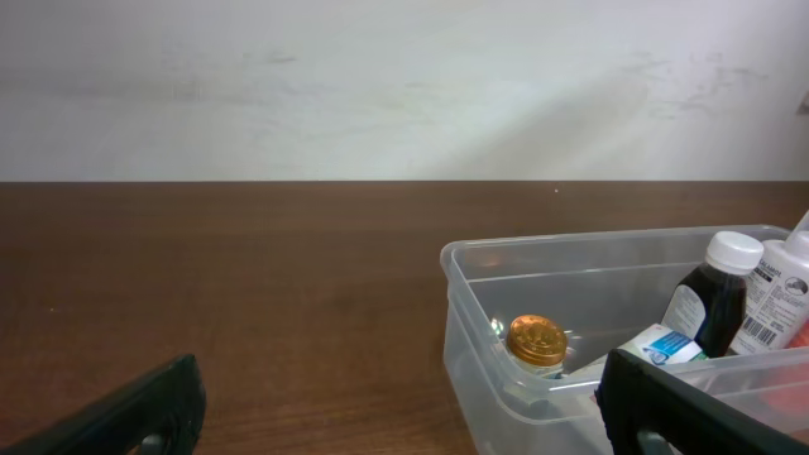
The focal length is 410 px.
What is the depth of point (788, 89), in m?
0.684
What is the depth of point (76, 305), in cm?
35.3
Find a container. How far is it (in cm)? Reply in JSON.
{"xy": [594, 279], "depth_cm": 34.3}
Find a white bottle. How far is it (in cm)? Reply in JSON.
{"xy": [776, 316], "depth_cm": 31.8}
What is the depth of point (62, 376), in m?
0.289
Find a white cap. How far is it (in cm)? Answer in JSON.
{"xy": [735, 253], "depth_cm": 29.1}
